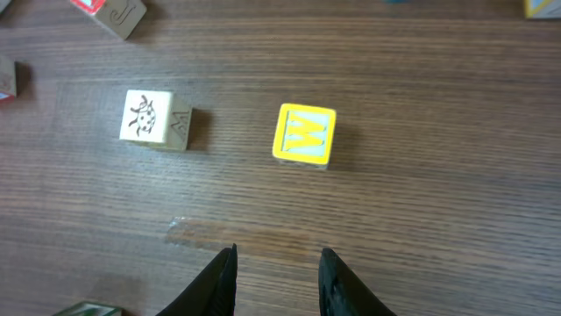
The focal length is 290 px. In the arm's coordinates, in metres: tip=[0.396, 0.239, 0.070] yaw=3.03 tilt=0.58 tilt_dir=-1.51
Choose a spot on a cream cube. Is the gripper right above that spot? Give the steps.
Cream cube: at (156, 115)
Where the gripper would land: (293, 233)
Error right in the picture ≈ -0.077 m
Error up in the picture ≈ 0.069 m
Picture right, in the arm's axes = (cos(yaw), sin(yaw)) = (cos(3.03), sin(3.03)) = (-0.994, 0.111)
Picture up, in the arm's axes = (-sin(yaw), cos(yaw)) = (-0.111, -0.994)
Move = error right × picture right + error up × picture up = -0.077 × (-0.994, 0.111) + 0.069 × (-0.111, -0.994) = (0.069, -0.077) m
Target = tip + move = (0.396, 0.239) + (0.069, -0.077) = (0.465, 0.162) m
Length of the move = √(0.069² + (-0.077)²) = 0.103 m
Lined up (within 0.02 m)? 0.103 ≥ 0.02, so no
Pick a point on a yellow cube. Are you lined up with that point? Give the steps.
Yellow cube: at (302, 144)
Where the gripper would land: (293, 233)
Error right in the picture ≈ 0.007 m
Error up in the picture ≈ 0.050 m
Picture right, in the arm's axes = (cos(yaw), sin(yaw)) = (cos(3.03), sin(3.03)) = (-0.994, 0.111)
Picture up, in the arm's axes = (-sin(yaw), cos(yaw)) = (-0.111, -0.994)
Move = error right × picture right + error up × picture up = 0.007 × (-0.994, 0.111) + 0.050 × (-0.111, -0.994) = (-0.013, -0.049) m
Target = tip + move = (0.396, 0.239) + (-0.013, -0.049) = (0.383, 0.190) m
Length of the move = √((-0.013)² + (-0.049)²) = 0.051 m
Lined up (within 0.02 m)? 0.051 ≥ 0.02, so no
